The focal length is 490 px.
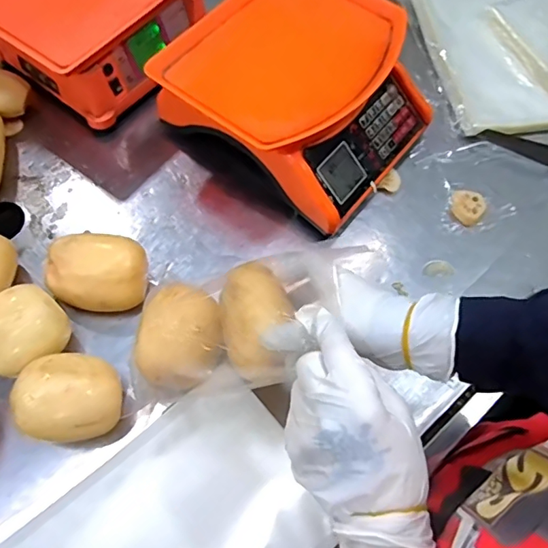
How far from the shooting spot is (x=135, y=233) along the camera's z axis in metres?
0.625

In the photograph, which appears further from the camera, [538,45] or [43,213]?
[538,45]

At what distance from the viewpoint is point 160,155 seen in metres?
0.672

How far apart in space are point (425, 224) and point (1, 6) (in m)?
0.588

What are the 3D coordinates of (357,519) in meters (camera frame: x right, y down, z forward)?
(0.053, 0.158, 0.315)

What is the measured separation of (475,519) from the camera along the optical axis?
0.289m

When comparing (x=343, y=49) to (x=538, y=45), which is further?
(x=538, y=45)

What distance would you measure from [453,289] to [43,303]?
470 mm

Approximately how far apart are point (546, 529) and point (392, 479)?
0.306 feet

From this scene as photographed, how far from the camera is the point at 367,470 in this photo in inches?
12.04

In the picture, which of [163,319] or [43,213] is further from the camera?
[43,213]

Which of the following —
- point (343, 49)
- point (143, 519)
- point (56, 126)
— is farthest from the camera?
point (56, 126)

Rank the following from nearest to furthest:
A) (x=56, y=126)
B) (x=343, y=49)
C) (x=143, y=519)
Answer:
(x=143, y=519)
(x=343, y=49)
(x=56, y=126)

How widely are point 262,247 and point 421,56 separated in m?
0.405

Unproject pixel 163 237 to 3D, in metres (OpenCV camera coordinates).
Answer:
(-0.141, -0.045, 0.623)

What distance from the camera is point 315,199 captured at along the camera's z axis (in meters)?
0.585

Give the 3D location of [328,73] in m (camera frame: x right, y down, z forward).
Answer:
(0.062, -0.235, 0.599)

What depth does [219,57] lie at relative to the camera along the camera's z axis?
1.939 feet

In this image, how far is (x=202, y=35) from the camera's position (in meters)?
0.606

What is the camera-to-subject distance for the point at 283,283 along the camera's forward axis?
0.453 m

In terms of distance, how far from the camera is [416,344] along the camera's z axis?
0.345 metres

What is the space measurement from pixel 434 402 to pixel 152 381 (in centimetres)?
30.2

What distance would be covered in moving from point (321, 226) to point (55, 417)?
35.7cm
